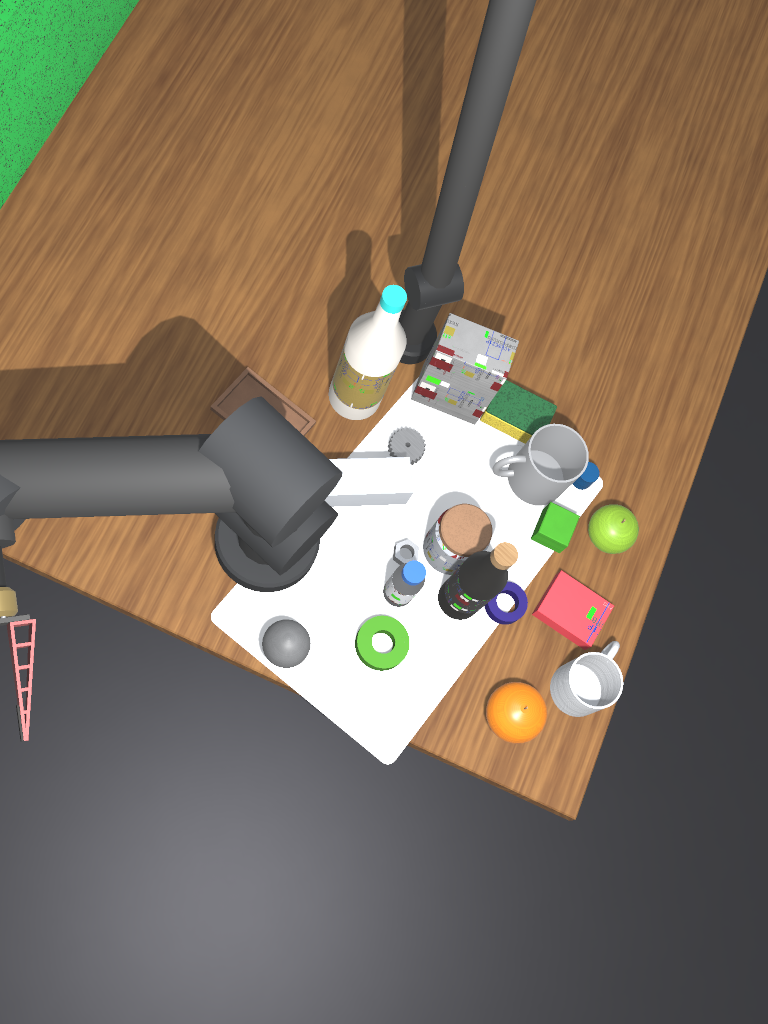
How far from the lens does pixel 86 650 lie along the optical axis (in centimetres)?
234.6

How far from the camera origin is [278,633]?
1.466 m

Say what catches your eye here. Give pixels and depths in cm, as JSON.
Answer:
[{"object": "cylinder", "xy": [587, 477], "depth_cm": 164.2}, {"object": "sponge", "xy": [518, 412], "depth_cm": 164.7}]

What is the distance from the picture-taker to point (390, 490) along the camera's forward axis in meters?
1.561

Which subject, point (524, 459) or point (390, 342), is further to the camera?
point (524, 459)

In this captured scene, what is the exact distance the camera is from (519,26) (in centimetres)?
112.9

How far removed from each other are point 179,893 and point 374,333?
1.319 meters

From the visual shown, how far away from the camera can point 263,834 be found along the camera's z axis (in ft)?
7.548

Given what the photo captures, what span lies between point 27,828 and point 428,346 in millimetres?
1273

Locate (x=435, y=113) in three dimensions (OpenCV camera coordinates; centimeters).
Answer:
(8.2, -63.6, 182.7)

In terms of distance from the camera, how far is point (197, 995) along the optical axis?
7.183ft

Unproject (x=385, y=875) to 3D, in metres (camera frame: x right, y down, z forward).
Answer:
(0.003, 0.736, 2.320)

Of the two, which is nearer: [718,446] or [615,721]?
[615,721]

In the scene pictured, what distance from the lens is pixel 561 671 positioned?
1.544m

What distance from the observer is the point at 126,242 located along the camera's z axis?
5.443 feet

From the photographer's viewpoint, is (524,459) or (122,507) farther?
(524,459)

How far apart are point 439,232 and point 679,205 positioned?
2.060 feet

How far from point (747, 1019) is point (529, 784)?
1.217 metres
